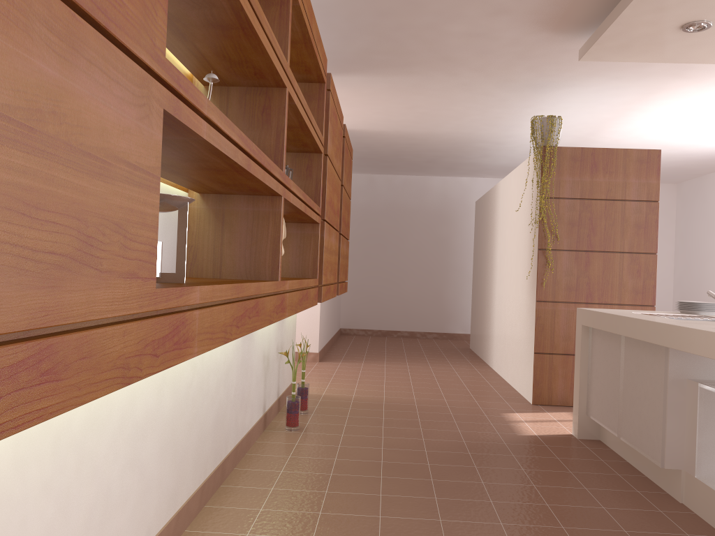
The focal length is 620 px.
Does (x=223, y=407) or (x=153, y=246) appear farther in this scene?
(x=223, y=407)

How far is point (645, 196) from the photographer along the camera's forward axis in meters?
4.74

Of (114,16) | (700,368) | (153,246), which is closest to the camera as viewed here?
(114,16)

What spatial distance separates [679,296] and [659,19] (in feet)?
22.6

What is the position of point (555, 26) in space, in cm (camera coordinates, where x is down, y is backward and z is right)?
(-146, -374, 119)

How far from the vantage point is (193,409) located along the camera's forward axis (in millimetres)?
2323

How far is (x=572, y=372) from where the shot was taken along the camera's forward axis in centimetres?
476

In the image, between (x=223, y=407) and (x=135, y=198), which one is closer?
(x=135, y=198)

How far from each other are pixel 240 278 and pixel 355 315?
25.2 feet

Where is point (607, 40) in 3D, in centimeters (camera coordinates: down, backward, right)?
(-131, -356, 144)

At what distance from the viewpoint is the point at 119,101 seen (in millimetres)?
763

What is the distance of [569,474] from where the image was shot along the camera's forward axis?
3.09 meters

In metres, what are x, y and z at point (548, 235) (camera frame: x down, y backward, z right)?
(-0.25, -4.71, 1.45)

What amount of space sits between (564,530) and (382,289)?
721cm

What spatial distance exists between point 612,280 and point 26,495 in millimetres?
4385

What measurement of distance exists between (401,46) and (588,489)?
2.94m

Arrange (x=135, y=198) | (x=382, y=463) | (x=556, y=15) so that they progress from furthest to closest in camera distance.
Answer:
(x=556, y=15)
(x=382, y=463)
(x=135, y=198)

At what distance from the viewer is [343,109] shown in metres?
5.85

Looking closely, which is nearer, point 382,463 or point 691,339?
point 691,339

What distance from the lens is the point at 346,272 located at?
5034mm

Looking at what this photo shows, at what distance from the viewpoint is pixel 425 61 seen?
14.6 feet

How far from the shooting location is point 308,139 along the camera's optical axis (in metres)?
2.69

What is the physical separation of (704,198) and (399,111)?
16.9ft
